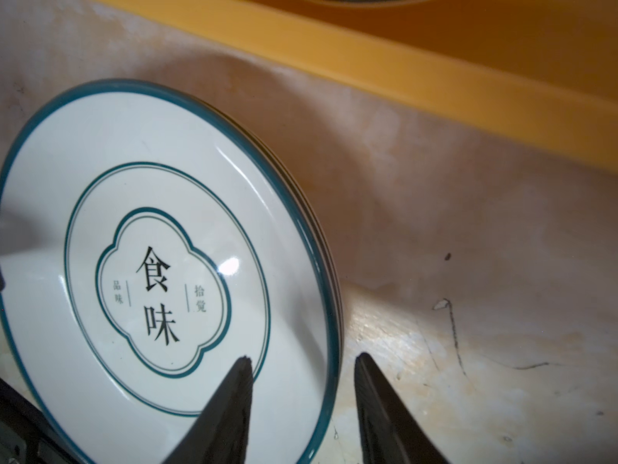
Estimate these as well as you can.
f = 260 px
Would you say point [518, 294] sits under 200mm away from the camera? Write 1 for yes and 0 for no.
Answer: 1
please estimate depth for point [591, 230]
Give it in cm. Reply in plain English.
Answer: The depth of point [591, 230] is 10.1cm.
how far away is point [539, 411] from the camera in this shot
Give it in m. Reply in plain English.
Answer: The camera is separated from point [539, 411] by 0.119m.
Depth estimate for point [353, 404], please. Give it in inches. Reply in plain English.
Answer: From the lens, point [353, 404] is about 5.6in away.
